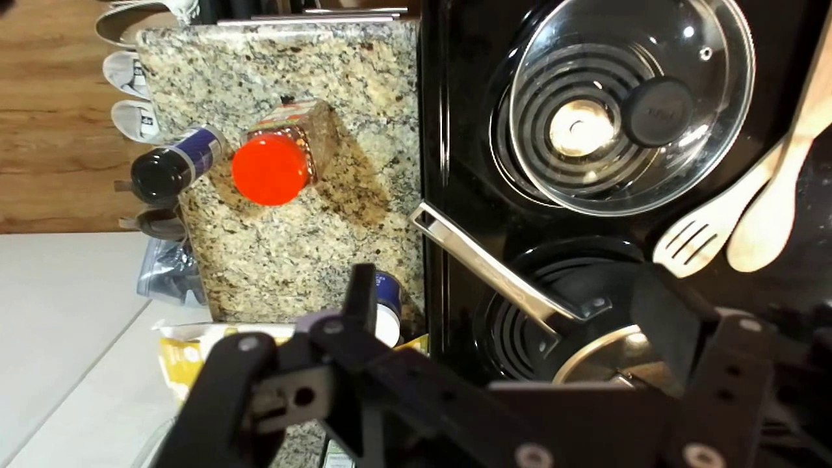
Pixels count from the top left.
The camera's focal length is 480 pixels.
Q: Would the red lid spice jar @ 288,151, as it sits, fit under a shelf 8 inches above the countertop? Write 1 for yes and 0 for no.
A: 1
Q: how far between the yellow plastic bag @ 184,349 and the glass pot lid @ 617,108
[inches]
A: ~22.0 inches
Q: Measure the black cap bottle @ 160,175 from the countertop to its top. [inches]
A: ~4.5 inches
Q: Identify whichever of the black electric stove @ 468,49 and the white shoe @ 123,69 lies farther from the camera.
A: the white shoe
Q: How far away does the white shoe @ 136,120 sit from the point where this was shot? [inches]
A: ~35.1 inches
